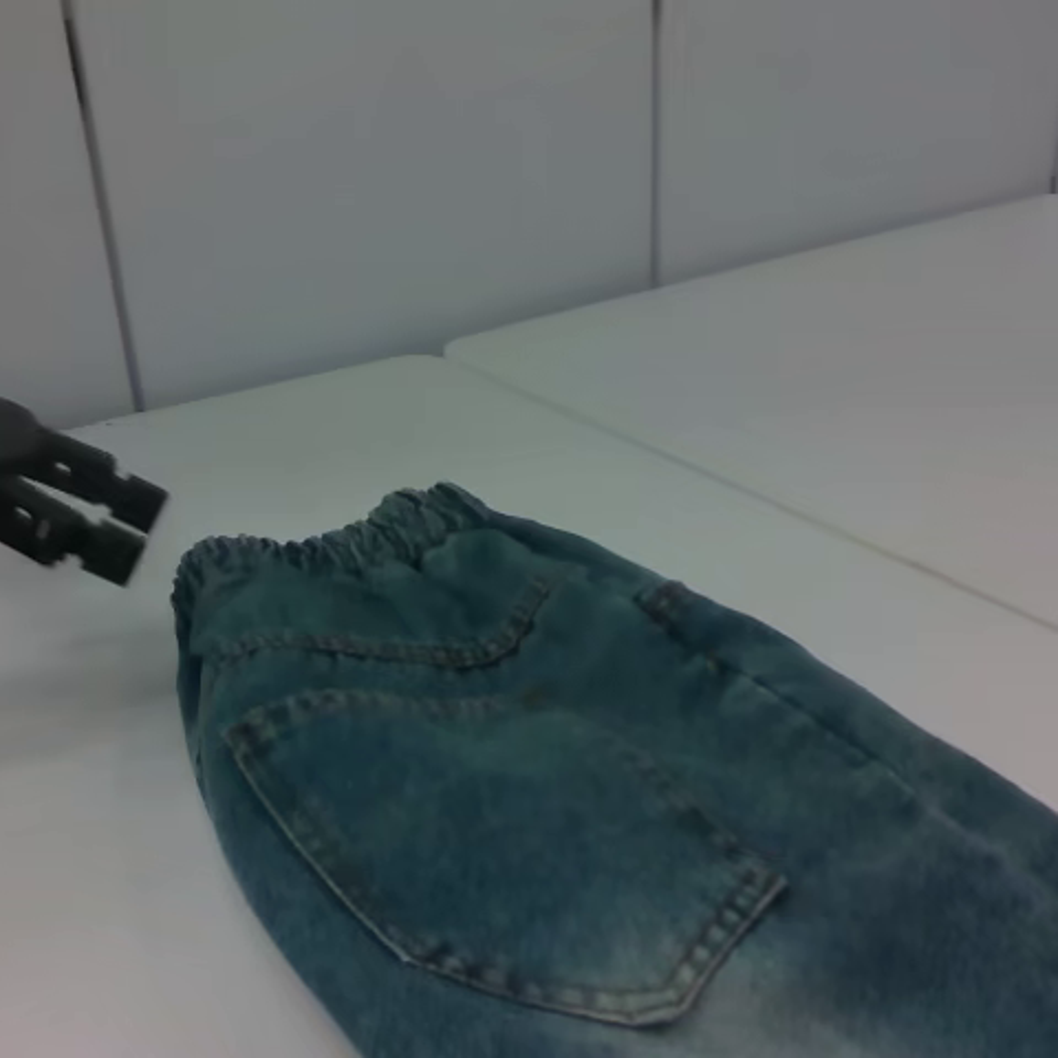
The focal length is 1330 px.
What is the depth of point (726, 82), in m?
0.925
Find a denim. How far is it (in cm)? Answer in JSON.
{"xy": [545, 805], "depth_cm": 41.0}
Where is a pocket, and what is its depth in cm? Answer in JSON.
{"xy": [525, 860], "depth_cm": 38.8}
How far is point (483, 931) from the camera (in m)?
0.364
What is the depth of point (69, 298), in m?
0.796
